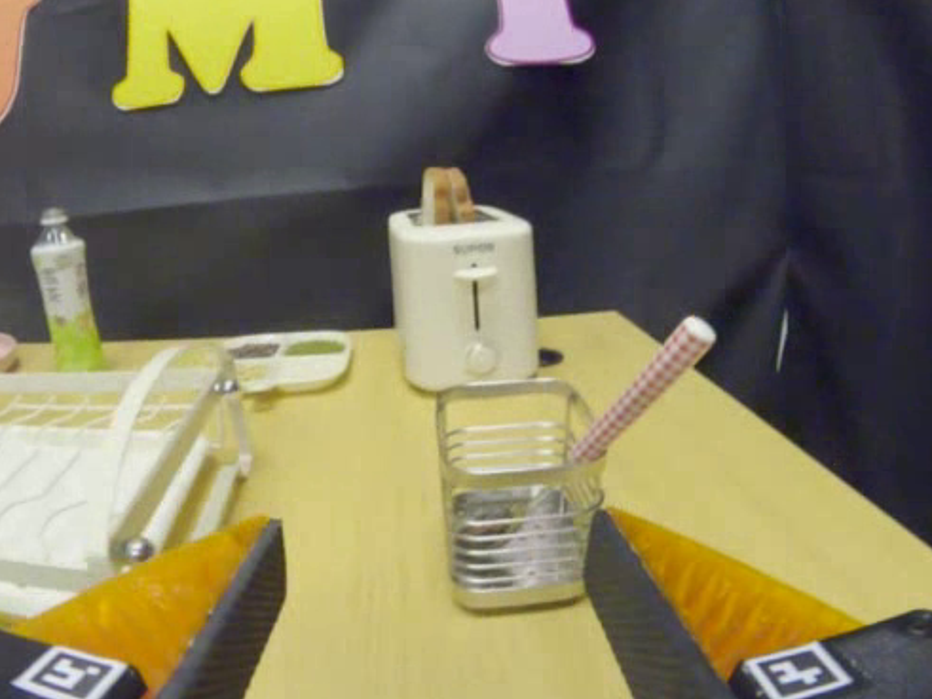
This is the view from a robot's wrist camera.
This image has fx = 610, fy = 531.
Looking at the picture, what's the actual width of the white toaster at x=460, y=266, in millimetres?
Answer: 126 millimetres, roughly.
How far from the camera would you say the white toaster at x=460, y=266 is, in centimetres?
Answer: Depth: 52.5 centimetres.
